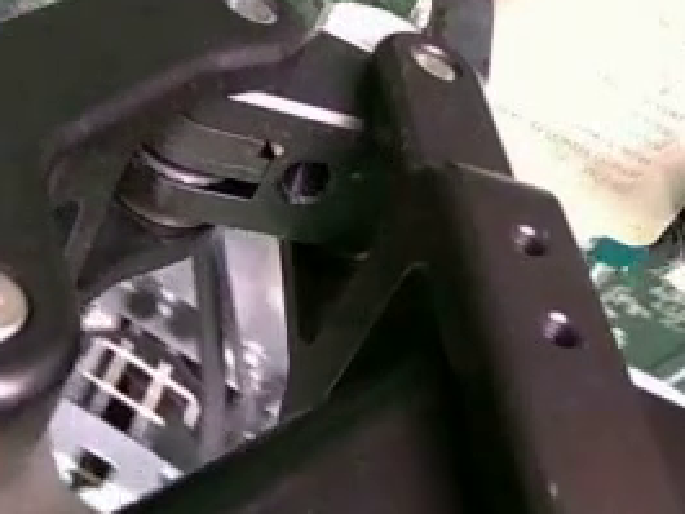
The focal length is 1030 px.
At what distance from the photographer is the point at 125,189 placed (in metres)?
0.10

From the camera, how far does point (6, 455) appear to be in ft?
0.22

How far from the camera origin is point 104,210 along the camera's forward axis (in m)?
0.10

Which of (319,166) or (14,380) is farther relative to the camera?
(319,166)

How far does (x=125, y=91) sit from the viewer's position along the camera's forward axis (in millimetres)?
88

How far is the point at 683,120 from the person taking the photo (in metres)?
0.14

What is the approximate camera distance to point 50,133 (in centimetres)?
8.1

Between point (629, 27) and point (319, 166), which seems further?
point (629, 27)

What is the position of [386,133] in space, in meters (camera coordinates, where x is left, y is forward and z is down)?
(-0.004, 0.101, -0.012)

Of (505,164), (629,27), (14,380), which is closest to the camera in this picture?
(14,380)

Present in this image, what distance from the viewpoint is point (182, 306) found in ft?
1.08

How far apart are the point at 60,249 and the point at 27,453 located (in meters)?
0.01

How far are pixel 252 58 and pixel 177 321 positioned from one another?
238 mm

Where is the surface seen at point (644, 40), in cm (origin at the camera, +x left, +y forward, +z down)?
(-4.1, 13.3, -2.9)

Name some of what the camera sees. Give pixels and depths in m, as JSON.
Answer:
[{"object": "cpu", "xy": [652, 99], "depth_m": 0.139}]

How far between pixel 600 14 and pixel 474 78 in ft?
0.11

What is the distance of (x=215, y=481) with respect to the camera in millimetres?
68
